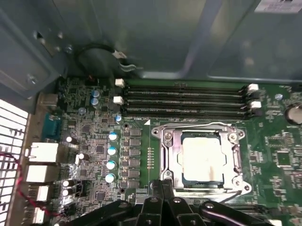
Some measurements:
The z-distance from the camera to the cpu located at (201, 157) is 0.19 meters.
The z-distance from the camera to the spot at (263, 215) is 0.18 meters.
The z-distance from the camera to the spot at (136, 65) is 0.20 meters.
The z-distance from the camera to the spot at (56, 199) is 0.18 meters.
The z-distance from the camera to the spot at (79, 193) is 0.18 meters.
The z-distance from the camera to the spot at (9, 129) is 0.15 meters.
